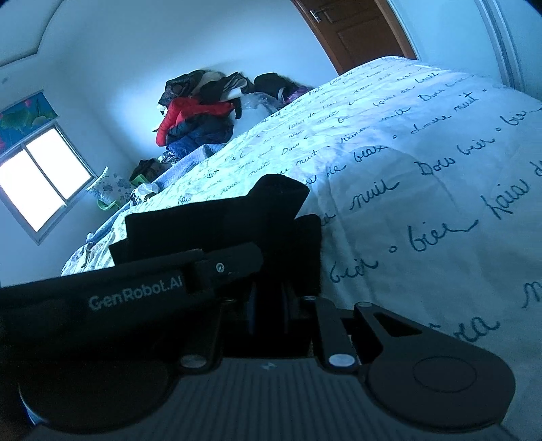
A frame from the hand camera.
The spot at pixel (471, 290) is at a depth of 0.09 m.
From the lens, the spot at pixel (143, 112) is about 2.41 m away.
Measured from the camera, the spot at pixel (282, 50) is 1.94 m away.
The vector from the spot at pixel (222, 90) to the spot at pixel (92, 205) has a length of 1.79 m.
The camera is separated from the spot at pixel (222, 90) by 1.90 m.
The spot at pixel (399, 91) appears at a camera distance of 0.29 m.
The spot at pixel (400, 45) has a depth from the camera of 0.97 m.
